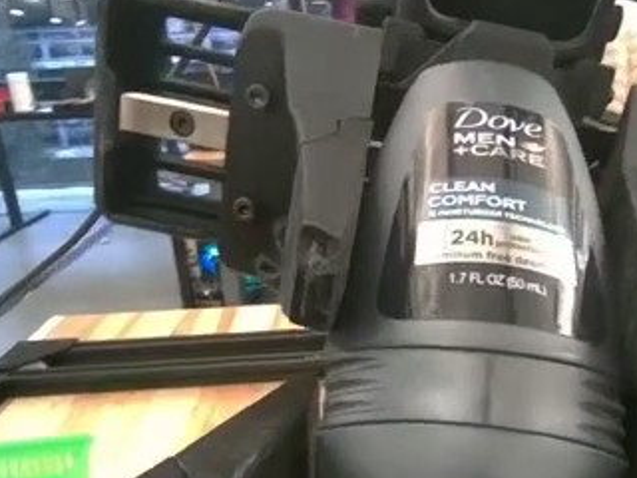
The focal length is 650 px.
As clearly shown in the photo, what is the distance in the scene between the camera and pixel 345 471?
0.081 m

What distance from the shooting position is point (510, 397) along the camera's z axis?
79mm

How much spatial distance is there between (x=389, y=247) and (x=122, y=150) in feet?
0.311

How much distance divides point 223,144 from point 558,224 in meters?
0.092

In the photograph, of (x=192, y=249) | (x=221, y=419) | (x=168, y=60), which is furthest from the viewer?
(x=192, y=249)

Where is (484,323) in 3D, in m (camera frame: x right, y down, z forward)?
(0.022, 0.011, 0.084)

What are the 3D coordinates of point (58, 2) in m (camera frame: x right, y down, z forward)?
(-1.566, -1.435, 4.328)

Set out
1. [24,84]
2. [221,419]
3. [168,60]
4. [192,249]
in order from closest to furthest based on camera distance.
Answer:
1. [168,60]
2. [221,419]
3. [192,249]
4. [24,84]

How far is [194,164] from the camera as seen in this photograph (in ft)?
0.579

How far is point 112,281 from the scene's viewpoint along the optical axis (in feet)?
11.033

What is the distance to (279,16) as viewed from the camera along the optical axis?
0.454 feet

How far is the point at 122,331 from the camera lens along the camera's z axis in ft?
2.448

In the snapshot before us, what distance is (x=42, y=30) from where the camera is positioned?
4379 millimetres

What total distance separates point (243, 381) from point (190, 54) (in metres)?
0.482

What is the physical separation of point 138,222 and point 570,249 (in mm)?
113

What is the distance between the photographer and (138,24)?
0.163 m

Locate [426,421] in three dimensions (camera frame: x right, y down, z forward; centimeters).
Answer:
(1.4, 2.3, 7.9)

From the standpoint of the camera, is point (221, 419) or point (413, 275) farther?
point (221, 419)

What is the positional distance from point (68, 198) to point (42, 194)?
183 millimetres

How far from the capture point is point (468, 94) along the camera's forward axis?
4.24 inches

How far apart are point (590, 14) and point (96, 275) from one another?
353.9 centimetres

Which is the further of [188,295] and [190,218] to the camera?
[188,295]

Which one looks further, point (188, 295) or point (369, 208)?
point (188, 295)
